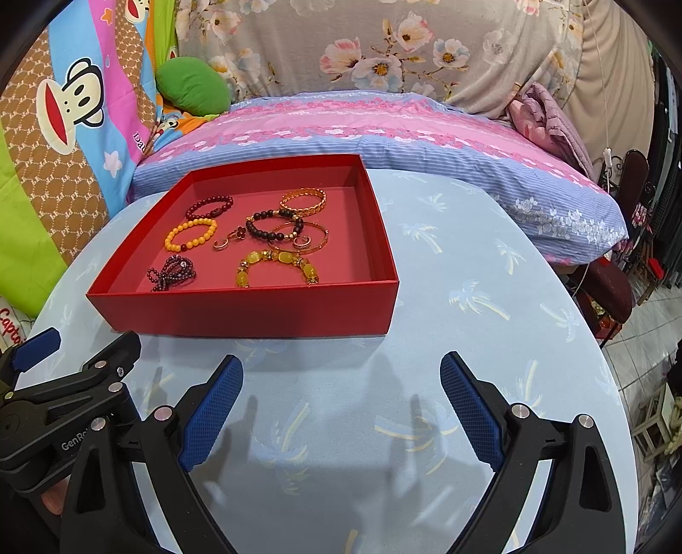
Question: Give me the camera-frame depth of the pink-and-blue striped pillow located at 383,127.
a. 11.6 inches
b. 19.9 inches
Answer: b.

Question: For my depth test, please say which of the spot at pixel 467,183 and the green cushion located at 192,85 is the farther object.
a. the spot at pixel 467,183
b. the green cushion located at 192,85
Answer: b.

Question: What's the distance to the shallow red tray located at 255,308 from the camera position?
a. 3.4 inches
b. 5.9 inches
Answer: b.

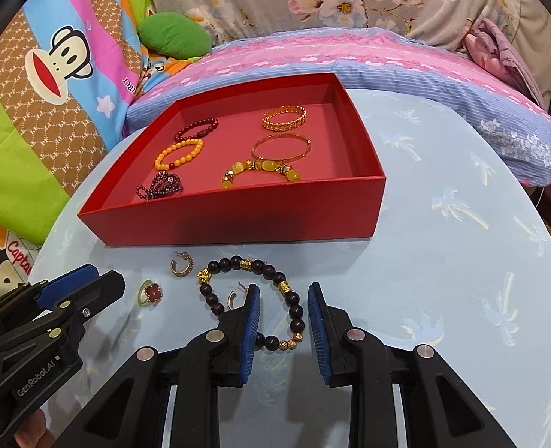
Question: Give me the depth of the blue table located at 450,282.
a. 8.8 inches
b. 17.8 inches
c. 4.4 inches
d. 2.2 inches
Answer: c.

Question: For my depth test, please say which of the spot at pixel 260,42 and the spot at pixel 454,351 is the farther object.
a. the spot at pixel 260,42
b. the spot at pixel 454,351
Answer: a.

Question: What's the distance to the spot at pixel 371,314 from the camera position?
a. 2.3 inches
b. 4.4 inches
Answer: b.

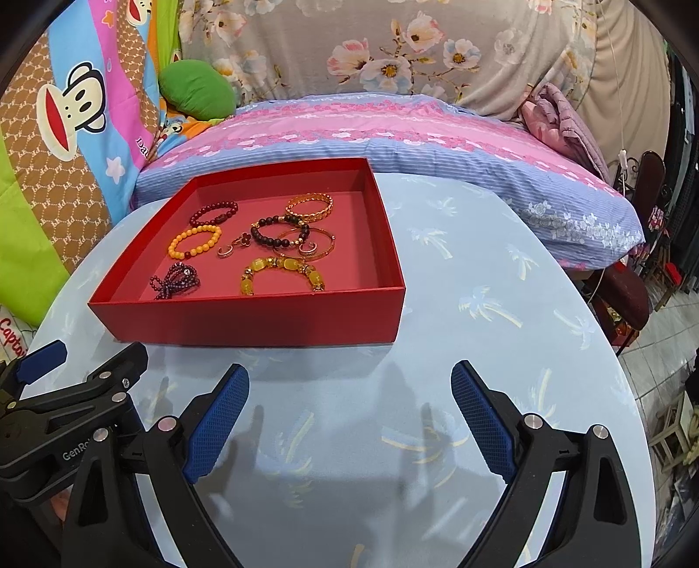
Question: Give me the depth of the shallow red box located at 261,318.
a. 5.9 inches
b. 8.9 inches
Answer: a.

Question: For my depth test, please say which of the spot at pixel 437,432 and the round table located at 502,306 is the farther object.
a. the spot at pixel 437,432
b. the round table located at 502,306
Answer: b.

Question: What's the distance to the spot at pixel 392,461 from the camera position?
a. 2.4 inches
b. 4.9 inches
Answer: b.

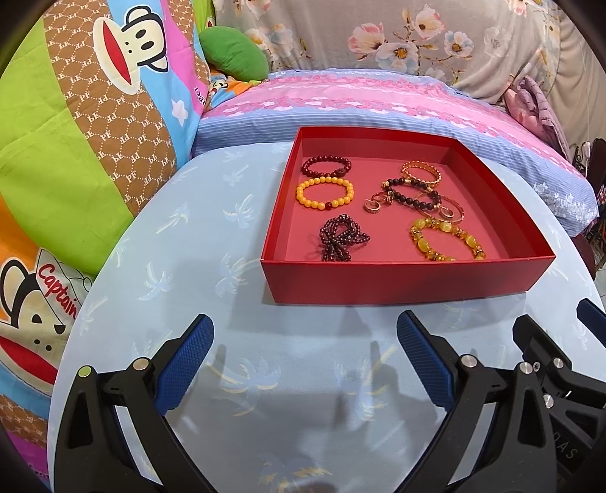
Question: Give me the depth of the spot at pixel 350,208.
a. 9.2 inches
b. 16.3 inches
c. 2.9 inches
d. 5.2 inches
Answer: a.

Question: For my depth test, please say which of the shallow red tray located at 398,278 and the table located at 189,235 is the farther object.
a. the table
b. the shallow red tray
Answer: a.

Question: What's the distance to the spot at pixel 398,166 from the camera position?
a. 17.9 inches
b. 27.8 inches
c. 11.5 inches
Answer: c.

